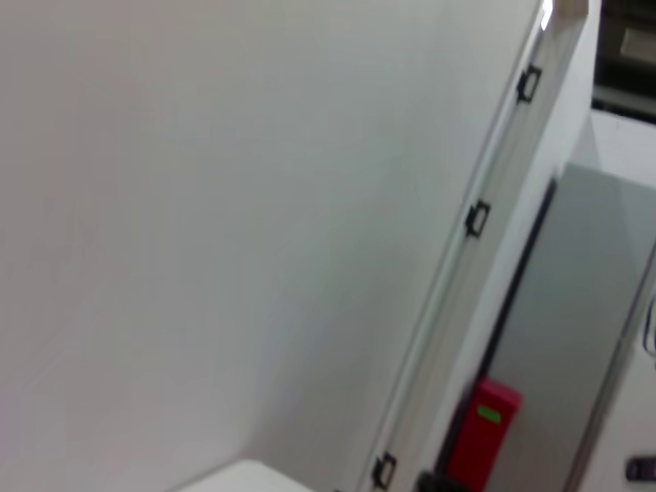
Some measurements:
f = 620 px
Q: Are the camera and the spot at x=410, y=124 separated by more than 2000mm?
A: Nope.
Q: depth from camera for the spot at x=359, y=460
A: 118.5cm.
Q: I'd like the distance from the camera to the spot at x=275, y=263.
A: 57.8cm.
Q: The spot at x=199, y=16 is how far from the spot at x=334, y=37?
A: 17.2cm.
